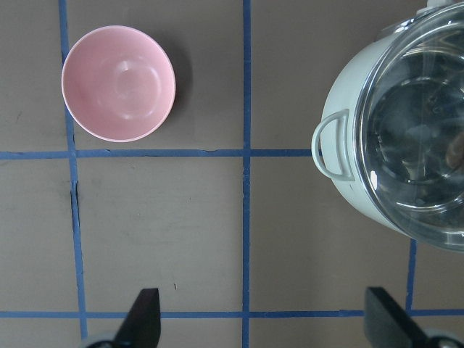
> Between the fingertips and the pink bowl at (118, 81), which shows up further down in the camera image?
the fingertips
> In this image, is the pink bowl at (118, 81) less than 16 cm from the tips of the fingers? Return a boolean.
false
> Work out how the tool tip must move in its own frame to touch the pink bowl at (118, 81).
left 16.4 cm, up 15.0 cm, forward 29.8 cm
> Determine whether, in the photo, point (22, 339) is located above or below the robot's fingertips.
below
